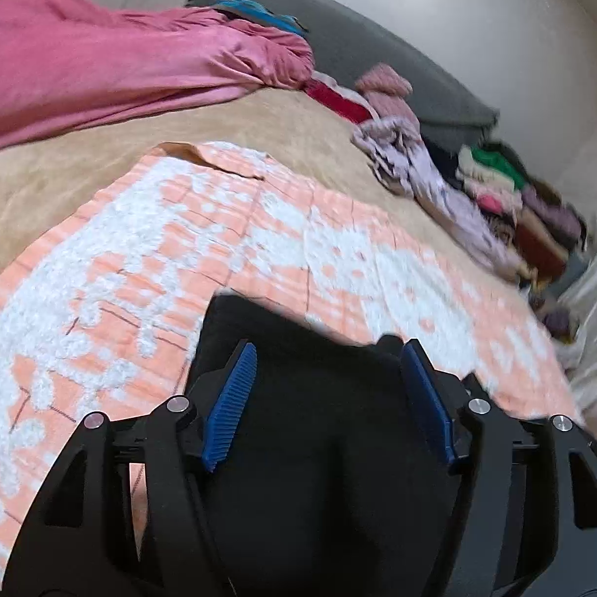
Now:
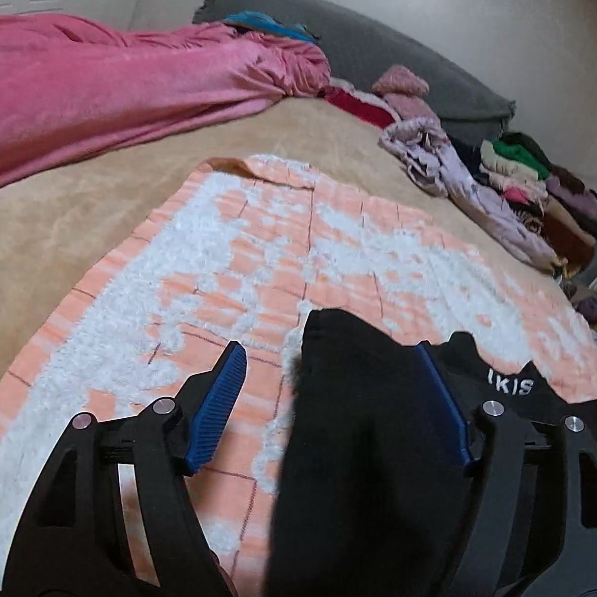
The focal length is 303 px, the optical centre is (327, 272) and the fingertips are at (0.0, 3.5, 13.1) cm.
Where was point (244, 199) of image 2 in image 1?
[189, 184]
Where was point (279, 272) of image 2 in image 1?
[205, 258]
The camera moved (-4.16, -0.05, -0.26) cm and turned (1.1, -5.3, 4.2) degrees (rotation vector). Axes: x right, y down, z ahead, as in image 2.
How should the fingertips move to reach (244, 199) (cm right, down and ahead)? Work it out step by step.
Same point in image 1: (189, 184)
Lens distortion: too large to triangulate
Depth ≈ 33.0 cm
Right of the camera ≈ -9.4 cm
Down from the camera ≈ -8.4 cm
Offset = (right, down, depth) - fingertips = (-9.4, -8.4, 33.0) - (0.0, 3.5, 13.1) = (-9.4, -11.9, 19.9) cm
Between the fingers? no
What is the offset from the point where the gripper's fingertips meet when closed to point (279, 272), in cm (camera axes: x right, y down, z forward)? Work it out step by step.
Same point in image 1: (205, 258)
Lens distortion: too large to triangulate
Depth ≈ 26.2 cm
Right of the camera = (x - centre x) · depth / focal length = (279 - 327) · 26.2 / 303 = -4.2 cm
Down from the camera = (y - centre y) · depth / focal length = (272 - 272) · 26.2 / 303 = 0.0 cm
Offset = (right, down, depth) - fingertips = (-4.2, 0.0, 26.2) - (0.0, 3.5, 13.1) = (-4.2, -3.5, 13.1) cm
Between the fingers? no
